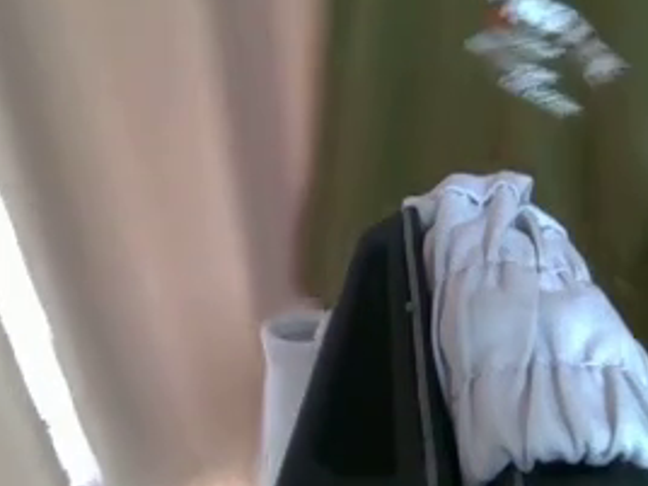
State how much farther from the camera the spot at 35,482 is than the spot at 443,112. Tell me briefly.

About 261 mm.

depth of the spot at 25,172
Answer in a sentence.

That's 622 mm.

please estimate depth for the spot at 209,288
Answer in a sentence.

The depth is 776 mm.

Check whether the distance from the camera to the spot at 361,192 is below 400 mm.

No.

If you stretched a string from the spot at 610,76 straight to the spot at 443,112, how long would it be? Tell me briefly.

roughly 144 mm

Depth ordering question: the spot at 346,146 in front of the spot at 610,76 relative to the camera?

No.

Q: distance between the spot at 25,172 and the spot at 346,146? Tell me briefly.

Close to 253 mm.

